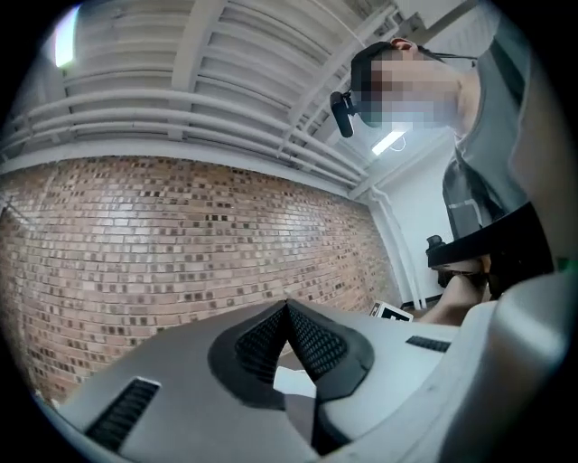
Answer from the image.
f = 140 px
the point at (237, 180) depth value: 48.8 in
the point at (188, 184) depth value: 37.2 in
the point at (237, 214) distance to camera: 42.6 in
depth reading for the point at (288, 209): 56.5 in
